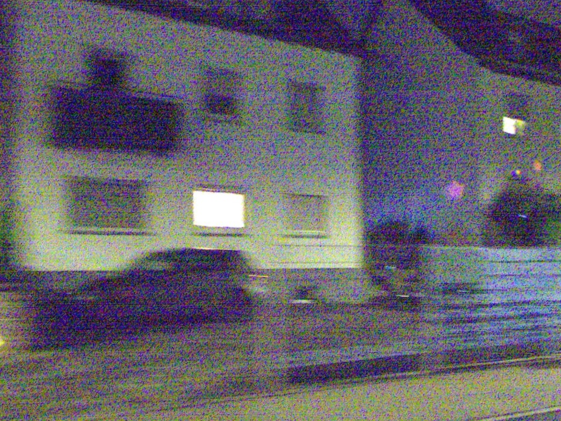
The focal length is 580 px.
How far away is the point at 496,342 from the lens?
344 inches

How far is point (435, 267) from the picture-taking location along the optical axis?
8154mm

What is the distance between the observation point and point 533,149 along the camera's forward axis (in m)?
21.5

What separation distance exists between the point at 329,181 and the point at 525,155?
8641 mm

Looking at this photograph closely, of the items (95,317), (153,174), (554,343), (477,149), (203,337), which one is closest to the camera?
(203,337)

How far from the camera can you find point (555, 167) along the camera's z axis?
22.1 meters

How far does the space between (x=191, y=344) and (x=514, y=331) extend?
4897 mm

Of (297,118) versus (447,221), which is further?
(447,221)

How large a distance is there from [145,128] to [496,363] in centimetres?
877

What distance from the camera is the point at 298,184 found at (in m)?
16.3

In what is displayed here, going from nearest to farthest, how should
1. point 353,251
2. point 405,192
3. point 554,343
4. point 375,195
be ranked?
point 554,343, point 353,251, point 405,192, point 375,195

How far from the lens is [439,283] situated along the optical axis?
8.21 m

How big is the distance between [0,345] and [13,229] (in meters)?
1.66

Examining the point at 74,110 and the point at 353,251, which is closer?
the point at 74,110

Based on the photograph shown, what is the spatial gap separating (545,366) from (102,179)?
33.1 feet

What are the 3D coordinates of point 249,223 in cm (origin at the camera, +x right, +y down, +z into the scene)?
(-83, 35, 1551)

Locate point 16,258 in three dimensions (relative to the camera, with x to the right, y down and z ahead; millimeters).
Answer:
(-3867, 668, 8385)

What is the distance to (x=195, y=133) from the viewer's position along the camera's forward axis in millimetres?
14951

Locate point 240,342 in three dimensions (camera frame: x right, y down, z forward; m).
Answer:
(-0.61, 1.89, 8.58)

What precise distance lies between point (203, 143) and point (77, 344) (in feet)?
25.3

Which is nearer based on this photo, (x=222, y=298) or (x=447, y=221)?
(x=222, y=298)

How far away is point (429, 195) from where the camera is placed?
2188cm

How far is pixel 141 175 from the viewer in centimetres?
1409
